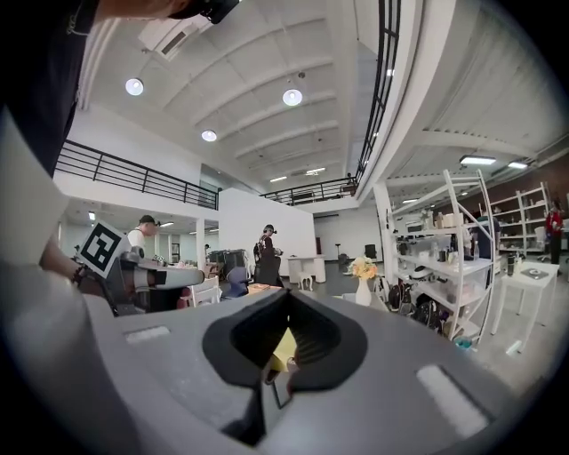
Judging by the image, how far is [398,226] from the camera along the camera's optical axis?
2332 mm

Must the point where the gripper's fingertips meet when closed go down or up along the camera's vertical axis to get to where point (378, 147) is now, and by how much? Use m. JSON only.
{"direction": "up", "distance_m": 1.401}

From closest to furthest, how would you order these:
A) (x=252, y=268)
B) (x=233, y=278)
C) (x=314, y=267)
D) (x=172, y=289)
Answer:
(x=172, y=289)
(x=233, y=278)
(x=314, y=267)
(x=252, y=268)

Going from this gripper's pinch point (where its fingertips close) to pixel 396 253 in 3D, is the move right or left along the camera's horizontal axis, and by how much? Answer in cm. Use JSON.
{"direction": "right", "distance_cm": 234.2}

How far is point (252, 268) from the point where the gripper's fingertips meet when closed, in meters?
4.749

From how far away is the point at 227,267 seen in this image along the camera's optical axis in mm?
4229

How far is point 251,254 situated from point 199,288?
3297 mm

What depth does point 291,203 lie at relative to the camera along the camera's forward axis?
631.4 centimetres

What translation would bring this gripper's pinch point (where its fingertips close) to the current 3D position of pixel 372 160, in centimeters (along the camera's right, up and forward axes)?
(174.9, 135.3, 221.9)

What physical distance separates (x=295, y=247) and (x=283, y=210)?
1298mm

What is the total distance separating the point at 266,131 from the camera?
557.0 cm

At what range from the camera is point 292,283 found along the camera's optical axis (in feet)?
12.134

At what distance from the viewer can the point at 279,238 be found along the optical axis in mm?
4391

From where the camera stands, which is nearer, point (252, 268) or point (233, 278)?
point (233, 278)

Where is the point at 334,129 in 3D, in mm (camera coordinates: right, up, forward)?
(2265, 4550, 5479)

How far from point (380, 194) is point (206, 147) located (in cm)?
716.1

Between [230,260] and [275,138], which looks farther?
[275,138]

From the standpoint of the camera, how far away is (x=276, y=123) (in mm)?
5176

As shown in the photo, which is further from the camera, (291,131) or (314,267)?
(291,131)

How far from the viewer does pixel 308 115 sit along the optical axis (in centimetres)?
485.6

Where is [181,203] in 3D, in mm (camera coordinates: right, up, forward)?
(-3727, 743, 4012)

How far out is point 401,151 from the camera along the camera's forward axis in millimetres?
1526

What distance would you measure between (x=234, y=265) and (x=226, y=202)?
105.38 inches

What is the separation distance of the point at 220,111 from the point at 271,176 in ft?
17.820

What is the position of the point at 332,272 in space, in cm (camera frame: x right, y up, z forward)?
(162.2, -172.5, 451.0)

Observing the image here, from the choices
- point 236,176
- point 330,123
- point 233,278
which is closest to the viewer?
point 233,278

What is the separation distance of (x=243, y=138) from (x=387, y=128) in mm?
6367
